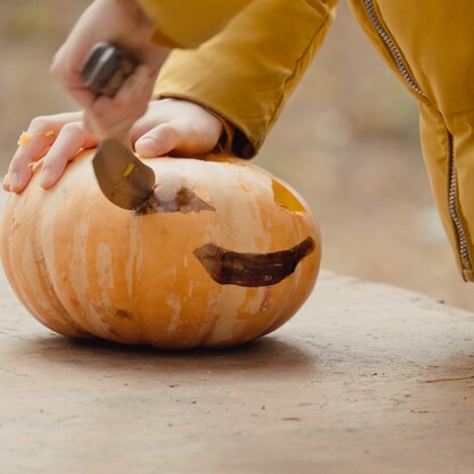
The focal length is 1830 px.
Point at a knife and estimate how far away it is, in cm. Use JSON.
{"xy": [116, 151], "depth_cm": 131.6}
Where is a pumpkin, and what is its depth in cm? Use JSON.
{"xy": [164, 254], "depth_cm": 138.8}
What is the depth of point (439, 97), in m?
1.448
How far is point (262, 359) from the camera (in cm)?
141.8
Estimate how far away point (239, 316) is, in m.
1.414
